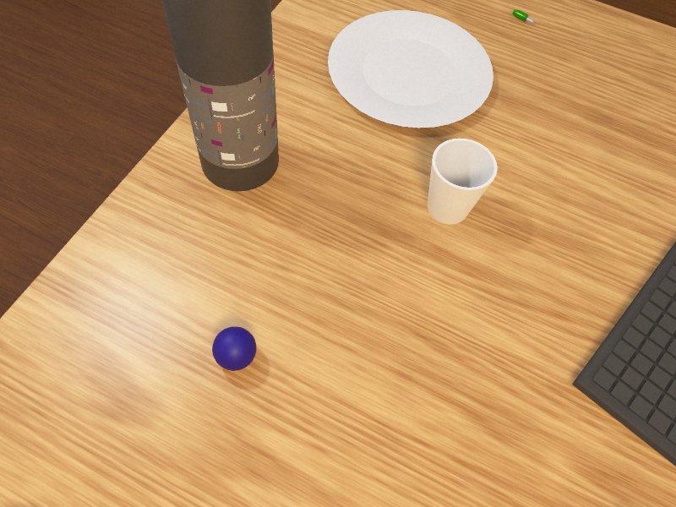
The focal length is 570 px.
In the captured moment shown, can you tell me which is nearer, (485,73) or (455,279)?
(455,279)

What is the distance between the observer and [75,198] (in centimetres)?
165.8

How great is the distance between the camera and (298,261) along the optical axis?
0.59 meters

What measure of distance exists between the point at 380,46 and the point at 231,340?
45.7 cm

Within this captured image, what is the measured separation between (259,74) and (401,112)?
0.767ft

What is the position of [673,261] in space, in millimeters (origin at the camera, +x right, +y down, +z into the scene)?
(352, 8, 604)

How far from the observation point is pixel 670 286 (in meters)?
0.58

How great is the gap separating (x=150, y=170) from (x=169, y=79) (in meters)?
1.41

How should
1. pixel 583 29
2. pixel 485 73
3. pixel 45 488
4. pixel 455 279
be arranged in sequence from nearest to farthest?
pixel 45 488 < pixel 455 279 < pixel 485 73 < pixel 583 29

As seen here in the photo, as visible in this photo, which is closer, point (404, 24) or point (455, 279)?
point (455, 279)

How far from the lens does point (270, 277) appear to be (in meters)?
0.58

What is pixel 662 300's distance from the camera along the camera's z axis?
0.58 meters

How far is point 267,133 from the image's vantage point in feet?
1.91

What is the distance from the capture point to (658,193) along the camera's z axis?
666mm

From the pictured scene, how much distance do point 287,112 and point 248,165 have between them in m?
0.13

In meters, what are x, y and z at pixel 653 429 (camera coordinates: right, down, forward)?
(0.282, 0.157, 0.514)

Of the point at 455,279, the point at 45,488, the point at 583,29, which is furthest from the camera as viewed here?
the point at 583,29

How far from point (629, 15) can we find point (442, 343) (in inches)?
23.50

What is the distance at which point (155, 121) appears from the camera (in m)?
1.82

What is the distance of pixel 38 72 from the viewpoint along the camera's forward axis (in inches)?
74.59

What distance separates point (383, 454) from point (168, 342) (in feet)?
0.73

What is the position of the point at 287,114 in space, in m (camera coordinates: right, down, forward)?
(-0.061, -0.168, 0.695)
